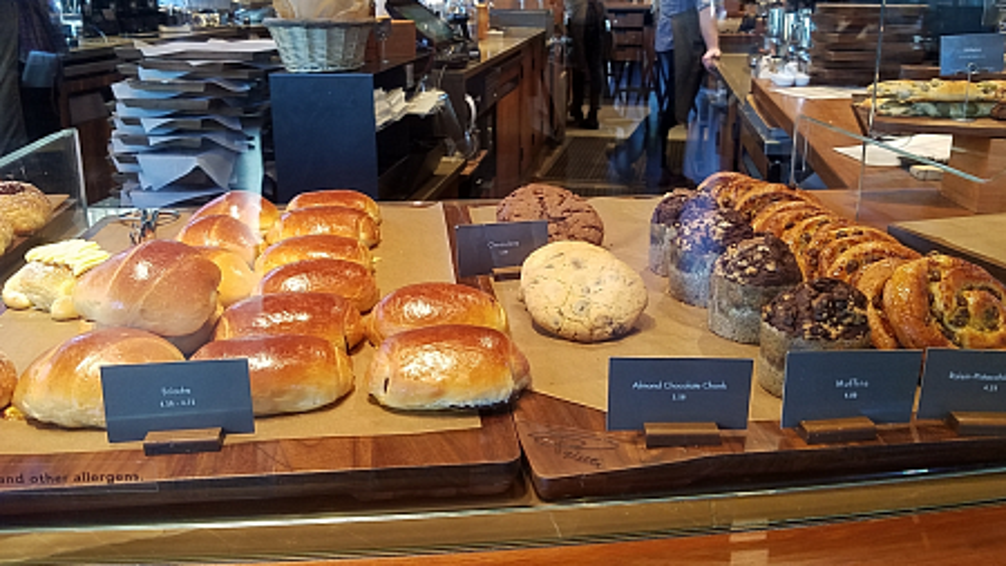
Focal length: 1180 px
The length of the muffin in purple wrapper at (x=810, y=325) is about 9.1 centimeters.
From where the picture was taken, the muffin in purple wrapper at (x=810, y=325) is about 85.7 centimeters away.
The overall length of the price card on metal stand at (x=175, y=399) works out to 9.3 centimeters.
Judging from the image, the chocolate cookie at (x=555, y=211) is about 9.8 centimeters long.
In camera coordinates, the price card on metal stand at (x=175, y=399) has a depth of 76.8 centimeters.
